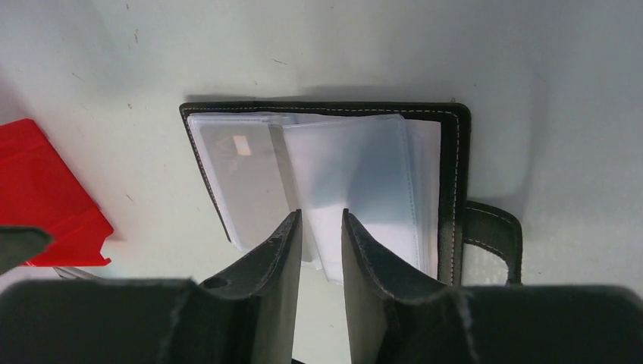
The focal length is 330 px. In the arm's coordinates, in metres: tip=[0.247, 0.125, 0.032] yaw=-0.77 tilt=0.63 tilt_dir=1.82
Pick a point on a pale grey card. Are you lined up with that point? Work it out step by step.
Pale grey card: at (238, 171)
Going straight down, the gripper lands at: (336, 203)
Error right in the image ≈ -0.060 m
Error up in the image ≈ 0.000 m
Image right, in the arm's axes = (cos(yaw), sin(yaw)) = (cos(-0.77), sin(-0.77)) = (0.718, -0.696)
Image up, in the arm's axes = (-sin(yaw), cos(yaw)) = (0.696, 0.718)
Move = error right × image right + error up × image up = -0.060 × (0.718, -0.696) + 0.000 × (0.696, 0.718) = (-0.043, 0.042) m
Goal = tip + move = (0.247, 0.125) + (-0.043, 0.042) = (0.204, 0.167) m
Distance to move = √((-0.043)² + 0.042²) = 0.060 m
Lined up (within 0.02 m)? 0.060 ≥ 0.02, so no
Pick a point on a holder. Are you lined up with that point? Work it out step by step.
Holder: at (457, 174)
Going straight down, the gripper lands at: (336, 203)
Error right in the image ≈ 0.050 m
Error up in the image ≈ 0.030 m
Image right, in the arm's axes = (cos(yaw), sin(yaw)) = (cos(-0.77), sin(-0.77)) = (0.718, -0.696)
Image up, in the arm's axes = (-sin(yaw), cos(yaw)) = (0.696, 0.718)
Move = error right × image right + error up × image up = 0.050 × (0.718, -0.696) + 0.030 × (0.696, 0.718) = (0.057, -0.013) m
Goal = tip + move = (0.247, 0.125) + (0.057, -0.013) = (0.304, 0.112) m
Distance to move = √(0.057² + (-0.013)²) = 0.058 m
Lined up (within 0.02 m)? 0.058 ≥ 0.02, so no
